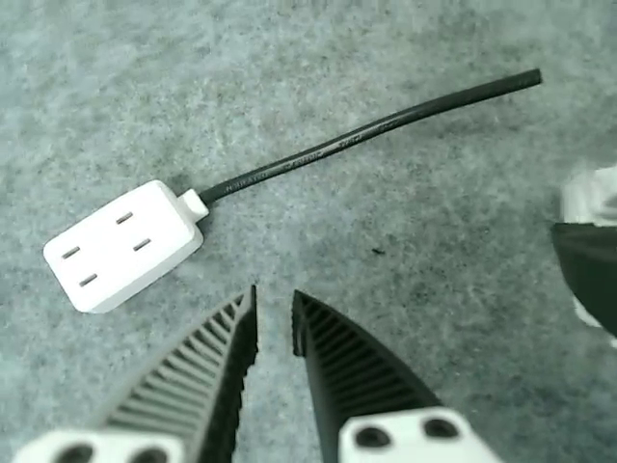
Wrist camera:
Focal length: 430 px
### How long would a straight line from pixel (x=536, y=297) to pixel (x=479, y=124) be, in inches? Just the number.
2.6

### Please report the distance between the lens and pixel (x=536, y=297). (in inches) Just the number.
6.0

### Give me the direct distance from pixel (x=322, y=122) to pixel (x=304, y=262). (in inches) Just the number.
2.2

